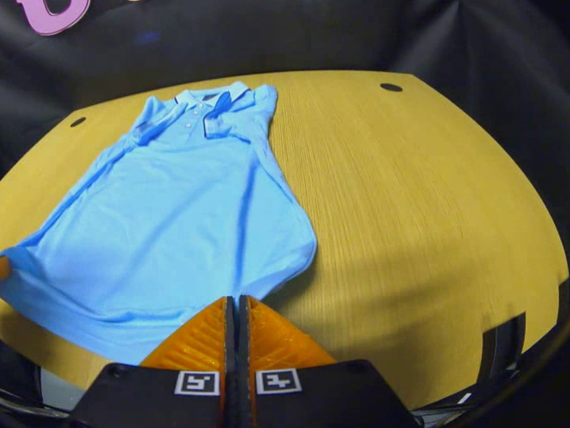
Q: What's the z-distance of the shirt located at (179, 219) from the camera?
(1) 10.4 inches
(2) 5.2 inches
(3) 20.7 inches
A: 1
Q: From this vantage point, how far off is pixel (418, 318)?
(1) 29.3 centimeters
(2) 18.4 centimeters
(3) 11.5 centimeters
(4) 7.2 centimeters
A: 2
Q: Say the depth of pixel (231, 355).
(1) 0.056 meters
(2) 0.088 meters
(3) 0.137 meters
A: 2
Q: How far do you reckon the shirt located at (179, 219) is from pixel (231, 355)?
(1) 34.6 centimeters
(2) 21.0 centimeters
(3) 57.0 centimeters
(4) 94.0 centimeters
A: 2
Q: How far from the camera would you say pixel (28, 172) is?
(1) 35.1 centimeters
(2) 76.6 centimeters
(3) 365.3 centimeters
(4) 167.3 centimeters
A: 1
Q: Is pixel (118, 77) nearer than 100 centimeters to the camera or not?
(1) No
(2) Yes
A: 2
